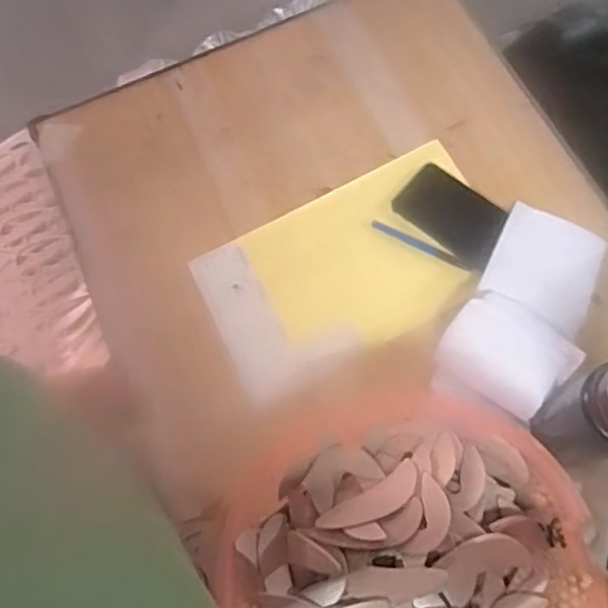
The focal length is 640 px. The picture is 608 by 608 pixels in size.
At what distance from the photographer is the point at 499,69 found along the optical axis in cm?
82.9

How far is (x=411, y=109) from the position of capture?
0.844m

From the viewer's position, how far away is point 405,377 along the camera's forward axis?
0.689 m

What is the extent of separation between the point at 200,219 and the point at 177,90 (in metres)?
0.213

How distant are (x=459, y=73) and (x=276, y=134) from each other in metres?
0.257

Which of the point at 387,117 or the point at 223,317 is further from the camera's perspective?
the point at 387,117

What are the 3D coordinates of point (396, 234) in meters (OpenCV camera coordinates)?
(0.114, -0.086, 0.782)

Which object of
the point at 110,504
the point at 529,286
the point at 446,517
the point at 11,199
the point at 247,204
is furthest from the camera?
the point at 11,199

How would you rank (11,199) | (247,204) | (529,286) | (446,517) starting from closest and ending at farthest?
(446,517) → (529,286) → (247,204) → (11,199)

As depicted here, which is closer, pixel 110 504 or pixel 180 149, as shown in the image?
pixel 110 504

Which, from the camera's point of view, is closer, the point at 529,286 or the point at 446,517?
the point at 446,517

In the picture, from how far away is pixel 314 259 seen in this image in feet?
2.570

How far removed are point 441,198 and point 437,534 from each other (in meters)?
0.432

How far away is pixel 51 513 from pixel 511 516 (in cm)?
43.9

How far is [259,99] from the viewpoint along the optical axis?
88.0 centimetres

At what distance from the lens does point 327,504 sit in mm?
609

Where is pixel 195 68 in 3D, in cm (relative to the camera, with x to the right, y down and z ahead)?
(-15.3, -33.6, 89.5)

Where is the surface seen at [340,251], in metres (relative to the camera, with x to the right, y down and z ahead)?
(0.046, -0.066, 0.784)

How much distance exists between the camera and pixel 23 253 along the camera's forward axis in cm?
146.7

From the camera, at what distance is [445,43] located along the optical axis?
853 millimetres

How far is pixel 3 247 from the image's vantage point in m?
1.477

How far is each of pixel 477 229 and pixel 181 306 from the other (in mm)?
393

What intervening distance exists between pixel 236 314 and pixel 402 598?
0.354m
